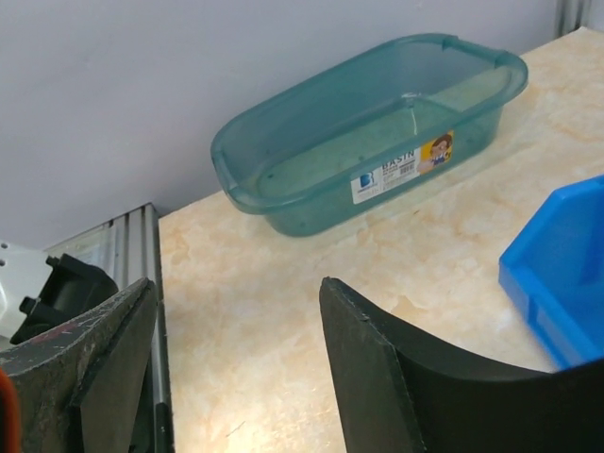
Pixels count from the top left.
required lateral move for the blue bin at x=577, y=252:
right
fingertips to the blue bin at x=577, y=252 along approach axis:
0.10 m
